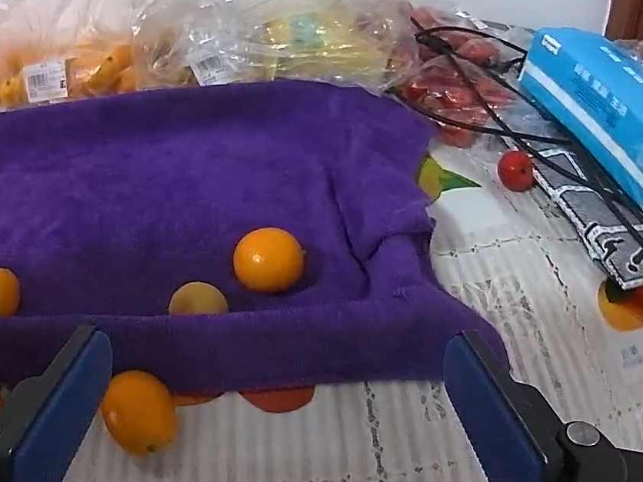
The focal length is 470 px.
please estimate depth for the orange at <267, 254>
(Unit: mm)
Somewhere near 227 millimeters.

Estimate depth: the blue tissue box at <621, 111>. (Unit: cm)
25.4 centimeters from the camera.

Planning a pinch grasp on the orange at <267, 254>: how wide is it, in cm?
Close to 3.5 centimeters.

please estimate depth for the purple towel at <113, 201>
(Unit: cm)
The camera is 29.8 centimeters from the purple towel at <113, 201>.

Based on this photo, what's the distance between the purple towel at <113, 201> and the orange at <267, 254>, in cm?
Estimated: 12.8 centimeters.

